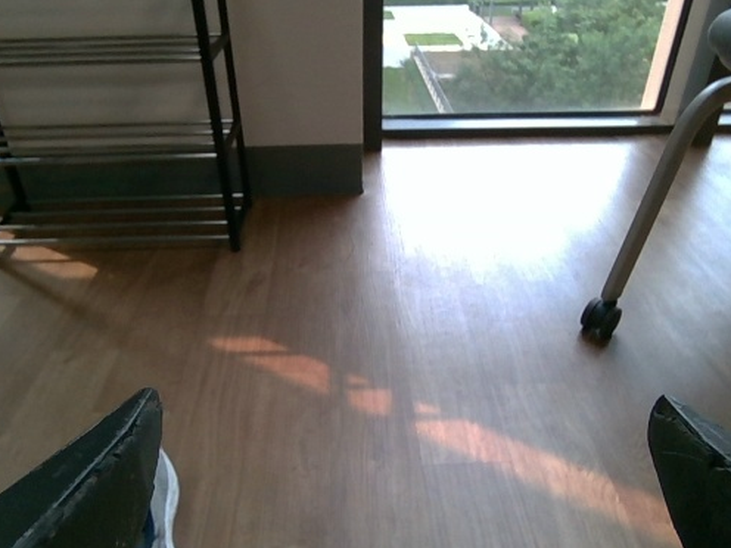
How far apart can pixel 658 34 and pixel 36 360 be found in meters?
1.667

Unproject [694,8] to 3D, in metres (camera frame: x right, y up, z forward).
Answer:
(0.853, 0.689, 1.520)

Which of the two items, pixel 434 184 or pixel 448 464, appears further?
pixel 434 184

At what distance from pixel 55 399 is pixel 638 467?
75.3cm

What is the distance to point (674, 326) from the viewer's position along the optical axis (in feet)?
3.049

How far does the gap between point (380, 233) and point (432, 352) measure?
379 millimetres

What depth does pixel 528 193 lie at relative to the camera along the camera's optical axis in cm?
134.8

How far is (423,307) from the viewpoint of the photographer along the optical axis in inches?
38.22

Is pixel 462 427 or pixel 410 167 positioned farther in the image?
pixel 410 167

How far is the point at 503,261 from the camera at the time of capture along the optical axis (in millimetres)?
1093

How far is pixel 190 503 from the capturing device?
65.5cm

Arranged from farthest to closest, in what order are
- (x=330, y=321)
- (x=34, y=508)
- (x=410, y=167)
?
(x=410, y=167)
(x=330, y=321)
(x=34, y=508)

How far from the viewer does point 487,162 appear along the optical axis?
150.5 cm

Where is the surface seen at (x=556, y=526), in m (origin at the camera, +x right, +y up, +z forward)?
(0.206, -0.273, 0.631)

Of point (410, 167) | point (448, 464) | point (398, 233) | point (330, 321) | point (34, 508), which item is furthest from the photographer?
point (410, 167)

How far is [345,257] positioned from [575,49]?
38.65 inches

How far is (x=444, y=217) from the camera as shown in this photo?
124.4cm

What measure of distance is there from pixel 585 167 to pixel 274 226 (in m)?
0.809

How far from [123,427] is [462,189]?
1329mm

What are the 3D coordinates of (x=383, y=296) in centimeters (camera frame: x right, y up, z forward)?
(3.1, -3.9, 99.6)

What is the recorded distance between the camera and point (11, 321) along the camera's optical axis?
937 millimetres

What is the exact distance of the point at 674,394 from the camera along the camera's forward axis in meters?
0.797

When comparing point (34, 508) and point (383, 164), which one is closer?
point (34, 508)
